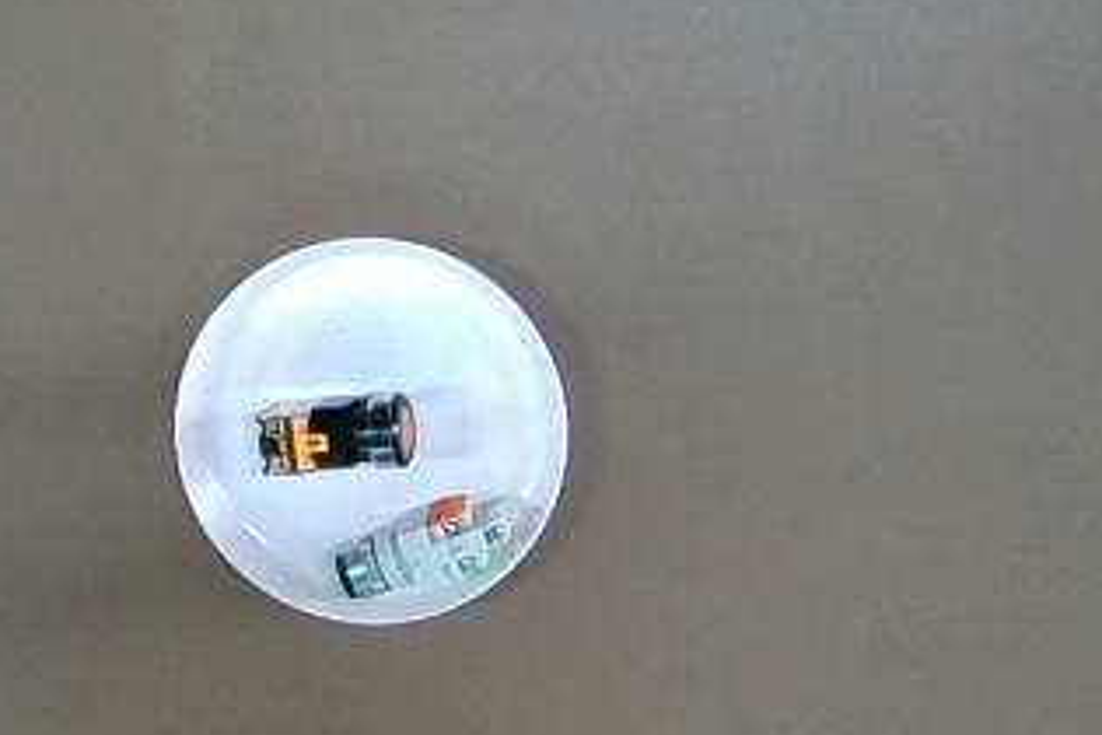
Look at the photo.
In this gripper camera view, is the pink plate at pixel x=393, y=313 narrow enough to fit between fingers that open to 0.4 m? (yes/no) Yes.
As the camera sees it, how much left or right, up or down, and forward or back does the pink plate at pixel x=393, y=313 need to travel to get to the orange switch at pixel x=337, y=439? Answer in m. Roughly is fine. 0.02 m left / 0.06 m down / 0.03 m back.
